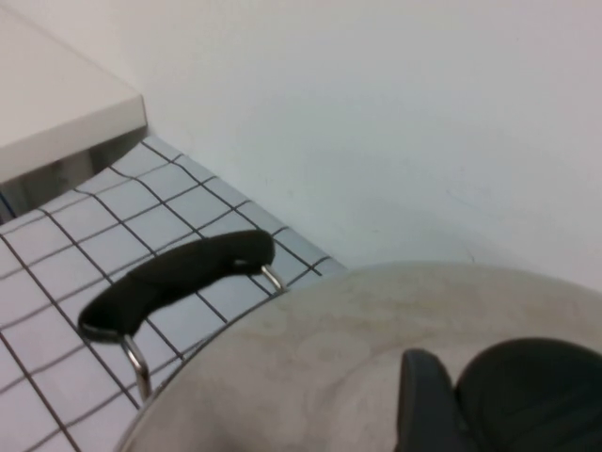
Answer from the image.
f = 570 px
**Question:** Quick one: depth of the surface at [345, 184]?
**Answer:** 381 mm

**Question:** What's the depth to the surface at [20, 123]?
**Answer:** 510 mm

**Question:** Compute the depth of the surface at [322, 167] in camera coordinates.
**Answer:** 391 mm

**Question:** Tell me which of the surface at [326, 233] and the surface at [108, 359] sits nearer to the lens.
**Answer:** The surface at [108, 359]

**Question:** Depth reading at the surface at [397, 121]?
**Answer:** 323 mm

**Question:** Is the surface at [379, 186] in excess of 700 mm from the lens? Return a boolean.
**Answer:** False

